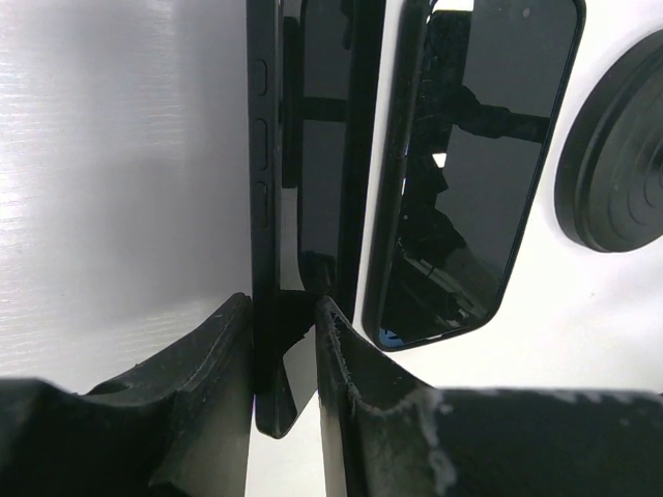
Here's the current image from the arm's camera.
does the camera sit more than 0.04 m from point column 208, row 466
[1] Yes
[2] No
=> 1
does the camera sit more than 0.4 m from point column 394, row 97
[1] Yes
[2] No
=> 2
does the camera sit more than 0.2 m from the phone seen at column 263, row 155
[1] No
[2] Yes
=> 1
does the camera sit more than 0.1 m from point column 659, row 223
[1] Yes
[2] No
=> 1
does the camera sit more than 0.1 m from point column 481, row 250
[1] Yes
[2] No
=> 1
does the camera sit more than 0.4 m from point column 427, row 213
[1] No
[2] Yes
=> 1
